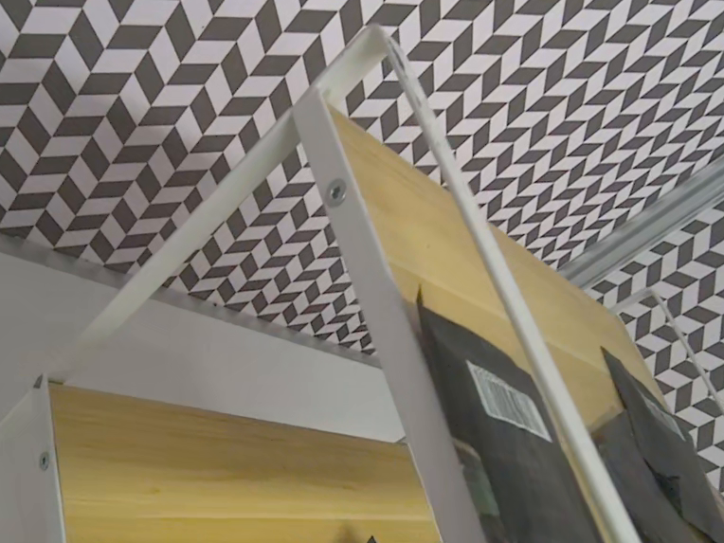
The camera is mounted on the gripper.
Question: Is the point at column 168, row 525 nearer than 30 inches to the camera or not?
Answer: yes

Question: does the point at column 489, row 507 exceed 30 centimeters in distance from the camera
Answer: no

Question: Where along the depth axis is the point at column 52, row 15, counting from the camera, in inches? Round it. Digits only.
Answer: 16

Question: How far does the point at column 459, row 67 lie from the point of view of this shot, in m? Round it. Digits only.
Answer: 0.59

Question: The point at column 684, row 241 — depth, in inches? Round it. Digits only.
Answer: 34

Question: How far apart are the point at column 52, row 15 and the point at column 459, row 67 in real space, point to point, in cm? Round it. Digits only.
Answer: 33

